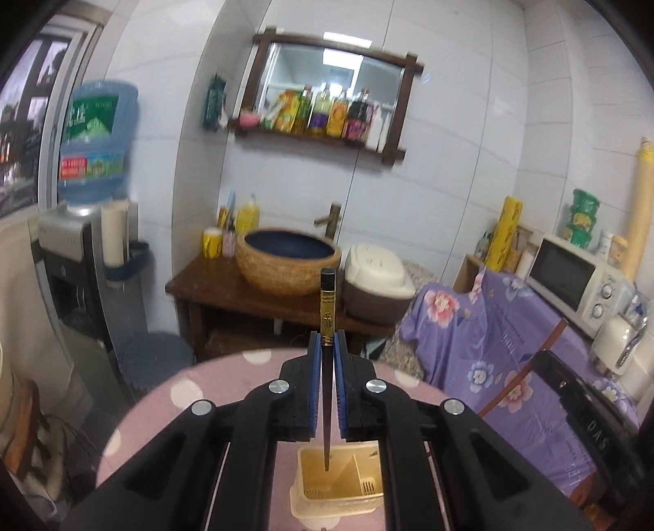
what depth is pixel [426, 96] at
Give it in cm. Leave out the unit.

87.7

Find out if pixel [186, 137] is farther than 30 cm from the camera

yes

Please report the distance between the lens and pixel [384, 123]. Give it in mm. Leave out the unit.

922

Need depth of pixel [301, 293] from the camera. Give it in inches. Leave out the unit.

31.8

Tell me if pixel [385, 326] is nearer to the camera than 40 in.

yes

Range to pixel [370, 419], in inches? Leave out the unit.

2.6

